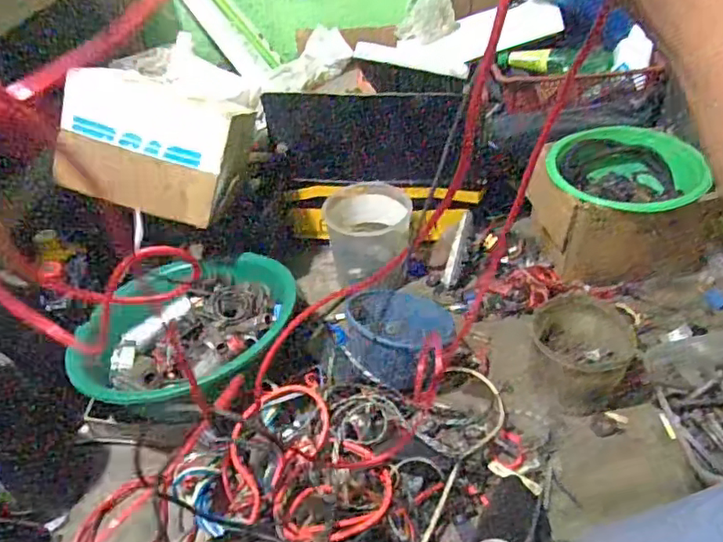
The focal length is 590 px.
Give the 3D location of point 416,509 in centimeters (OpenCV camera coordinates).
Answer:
(7.3, 31.7, 78.0)

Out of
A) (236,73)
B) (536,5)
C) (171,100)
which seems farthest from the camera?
(236,73)

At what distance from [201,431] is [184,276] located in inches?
11.91

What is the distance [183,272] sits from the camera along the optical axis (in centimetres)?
102.8

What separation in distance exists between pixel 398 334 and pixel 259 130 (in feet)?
1.557

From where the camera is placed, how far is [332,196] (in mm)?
1147

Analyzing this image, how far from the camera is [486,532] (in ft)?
2.531

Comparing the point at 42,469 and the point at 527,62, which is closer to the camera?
the point at 42,469

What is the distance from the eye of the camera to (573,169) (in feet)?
3.513

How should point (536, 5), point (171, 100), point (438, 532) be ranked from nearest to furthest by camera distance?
point (438, 532) → point (171, 100) → point (536, 5)

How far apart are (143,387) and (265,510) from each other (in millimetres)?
256

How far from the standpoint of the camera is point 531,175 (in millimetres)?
1143

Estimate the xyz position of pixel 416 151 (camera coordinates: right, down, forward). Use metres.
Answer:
(0.107, -0.234, 1.147)

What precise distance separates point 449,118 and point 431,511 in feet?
2.301

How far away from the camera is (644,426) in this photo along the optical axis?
2.835ft

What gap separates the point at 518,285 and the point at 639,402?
287 mm

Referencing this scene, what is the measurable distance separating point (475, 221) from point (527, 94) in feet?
0.904

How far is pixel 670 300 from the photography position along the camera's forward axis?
0.977m

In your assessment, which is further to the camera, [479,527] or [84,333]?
[84,333]

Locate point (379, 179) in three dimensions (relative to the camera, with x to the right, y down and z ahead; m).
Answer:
(0.036, -0.181, 1.165)

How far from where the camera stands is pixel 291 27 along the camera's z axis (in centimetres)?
137.0

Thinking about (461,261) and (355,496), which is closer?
(355,496)

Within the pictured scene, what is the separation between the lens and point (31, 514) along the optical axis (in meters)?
0.798
